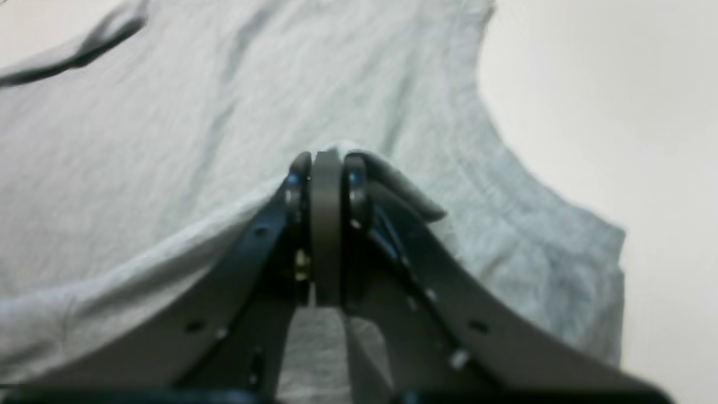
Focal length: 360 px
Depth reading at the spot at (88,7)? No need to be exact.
380 mm
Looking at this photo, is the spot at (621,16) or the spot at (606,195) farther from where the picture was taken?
The spot at (621,16)
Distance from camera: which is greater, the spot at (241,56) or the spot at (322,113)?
The spot at (241,56)
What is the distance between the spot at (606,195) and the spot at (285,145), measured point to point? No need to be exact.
183 mm
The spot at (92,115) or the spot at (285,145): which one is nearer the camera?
The spot at (285,145)
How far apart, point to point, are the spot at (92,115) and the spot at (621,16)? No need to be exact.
396 mm
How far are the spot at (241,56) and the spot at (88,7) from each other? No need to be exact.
238 mm
